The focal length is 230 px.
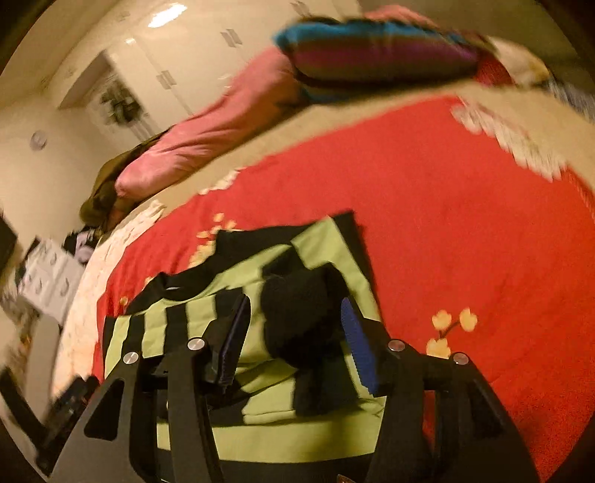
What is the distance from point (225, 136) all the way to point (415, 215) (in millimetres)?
607

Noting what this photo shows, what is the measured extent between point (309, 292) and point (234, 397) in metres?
0.108

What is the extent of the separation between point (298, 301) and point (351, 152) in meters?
0.253

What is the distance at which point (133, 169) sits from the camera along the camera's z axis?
0.760 m

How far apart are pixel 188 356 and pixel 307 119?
2.007ft

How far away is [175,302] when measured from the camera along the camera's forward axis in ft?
0.871

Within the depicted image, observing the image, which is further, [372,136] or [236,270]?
[372,136]

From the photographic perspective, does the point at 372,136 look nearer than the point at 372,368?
No

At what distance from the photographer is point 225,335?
3.20 inches

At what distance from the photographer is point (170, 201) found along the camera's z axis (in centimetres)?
61.3

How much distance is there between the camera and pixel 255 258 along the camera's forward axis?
24.5 cm

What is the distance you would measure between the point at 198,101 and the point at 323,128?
7.337ft

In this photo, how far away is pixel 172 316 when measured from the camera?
23.6cm

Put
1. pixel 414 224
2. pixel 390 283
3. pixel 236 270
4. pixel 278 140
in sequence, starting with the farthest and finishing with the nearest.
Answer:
pixel 278 140
pixel 236 270
pixel 414 224
pixel 390 283

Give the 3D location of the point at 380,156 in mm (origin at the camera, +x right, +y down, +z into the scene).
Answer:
(113, -116, 283)

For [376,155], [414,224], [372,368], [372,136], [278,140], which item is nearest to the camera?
[372,368]

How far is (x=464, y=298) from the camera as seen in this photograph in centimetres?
13.4

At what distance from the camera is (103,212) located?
2.638ft

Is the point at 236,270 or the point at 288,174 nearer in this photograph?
the point at 236,270

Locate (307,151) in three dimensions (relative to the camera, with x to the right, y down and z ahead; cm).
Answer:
(1.7, -15.4, 37.1)

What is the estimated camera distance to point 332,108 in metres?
0.533

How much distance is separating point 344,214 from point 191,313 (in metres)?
0.195

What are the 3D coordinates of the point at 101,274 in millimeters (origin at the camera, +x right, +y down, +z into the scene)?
(-648, 108, 542)
